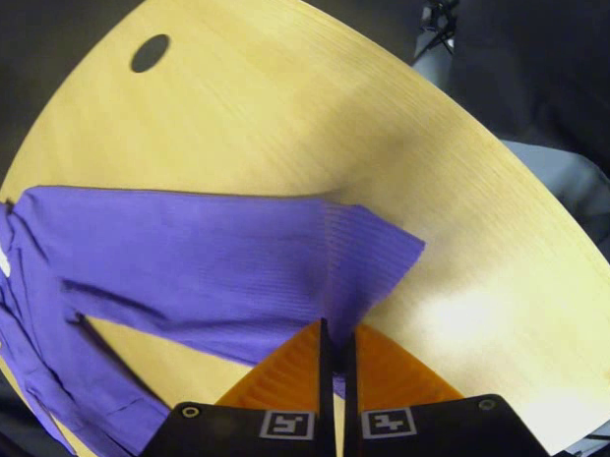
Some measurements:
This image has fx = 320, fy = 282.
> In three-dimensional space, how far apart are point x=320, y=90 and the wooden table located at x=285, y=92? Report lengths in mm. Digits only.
26
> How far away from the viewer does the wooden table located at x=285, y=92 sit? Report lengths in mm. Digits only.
206
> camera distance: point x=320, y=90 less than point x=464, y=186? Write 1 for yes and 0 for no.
0
